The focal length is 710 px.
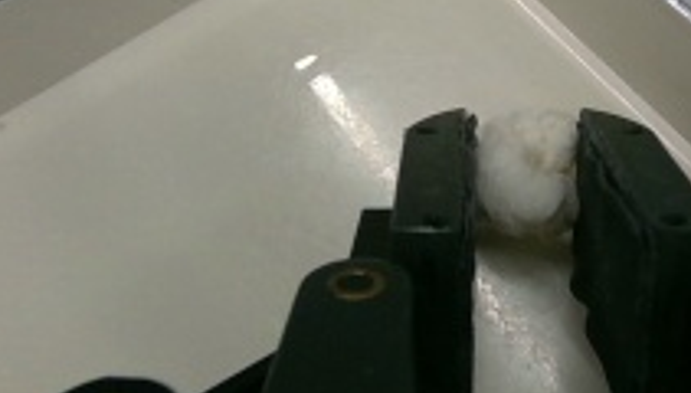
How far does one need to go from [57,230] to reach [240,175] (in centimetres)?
3.1

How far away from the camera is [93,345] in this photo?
11.9 centimetres

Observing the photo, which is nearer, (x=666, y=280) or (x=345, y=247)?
(x=666, y=280)

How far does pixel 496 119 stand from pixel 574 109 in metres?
0.031

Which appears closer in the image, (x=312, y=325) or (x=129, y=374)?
(x=312, y=325)

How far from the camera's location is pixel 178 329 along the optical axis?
0.117 metres

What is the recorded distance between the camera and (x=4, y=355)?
121 mm

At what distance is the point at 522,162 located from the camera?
0.285 feet

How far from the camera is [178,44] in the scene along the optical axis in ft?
0.457

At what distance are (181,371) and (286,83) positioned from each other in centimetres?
5.1

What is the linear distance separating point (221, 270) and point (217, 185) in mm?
15

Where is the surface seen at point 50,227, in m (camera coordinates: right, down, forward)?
(-0.048, 0.005, 0.128)

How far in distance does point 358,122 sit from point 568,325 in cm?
4.9

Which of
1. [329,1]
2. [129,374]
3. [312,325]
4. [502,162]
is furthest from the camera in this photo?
[329,1]

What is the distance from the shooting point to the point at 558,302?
0.105 meters

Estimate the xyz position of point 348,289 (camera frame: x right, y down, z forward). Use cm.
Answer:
(0.1, 0.9, 6.9)

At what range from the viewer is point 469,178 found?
84 millimetres

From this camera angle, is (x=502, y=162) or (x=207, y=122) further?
(x=207, y=122)

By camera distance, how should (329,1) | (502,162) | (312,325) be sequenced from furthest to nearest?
(329,1)
(502,162)
(312,325)

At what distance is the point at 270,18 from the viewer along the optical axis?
138 mm

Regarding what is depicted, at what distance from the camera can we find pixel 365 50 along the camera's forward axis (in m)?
0.131

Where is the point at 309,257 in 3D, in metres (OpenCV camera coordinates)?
(-0.005, 0.009, 0.117)

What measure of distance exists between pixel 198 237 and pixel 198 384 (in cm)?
2.3
